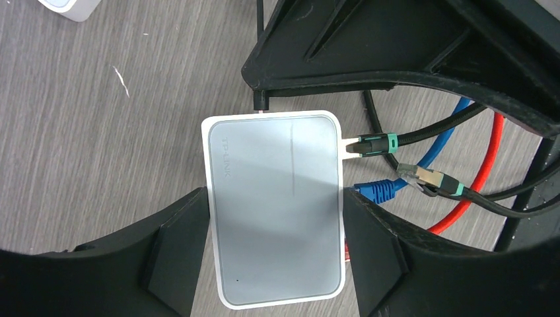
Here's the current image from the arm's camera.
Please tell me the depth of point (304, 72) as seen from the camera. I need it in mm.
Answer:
122 millimetres
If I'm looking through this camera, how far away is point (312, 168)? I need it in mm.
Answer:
143 millimetres
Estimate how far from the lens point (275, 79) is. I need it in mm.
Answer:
131 millimetres
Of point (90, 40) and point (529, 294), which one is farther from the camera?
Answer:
point (90, 40)
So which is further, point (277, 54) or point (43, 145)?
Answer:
point (43, 145)
